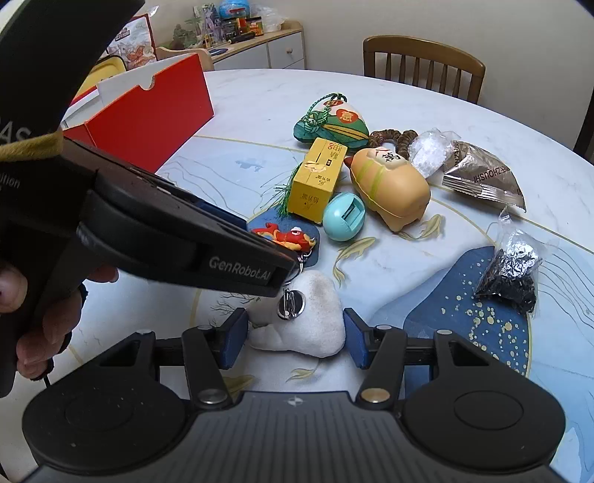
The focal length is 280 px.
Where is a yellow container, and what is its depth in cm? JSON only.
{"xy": [314, 181], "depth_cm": 20.3}
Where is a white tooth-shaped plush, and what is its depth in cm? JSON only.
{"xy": [316, 333], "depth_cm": 12.6}
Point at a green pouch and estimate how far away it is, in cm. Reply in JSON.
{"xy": [333, 119], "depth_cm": 26.2}
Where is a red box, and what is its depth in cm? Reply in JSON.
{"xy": [141, 128], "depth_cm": 25.9}
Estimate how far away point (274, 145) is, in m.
0.305
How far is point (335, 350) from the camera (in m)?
0.128
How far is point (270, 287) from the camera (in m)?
0.113
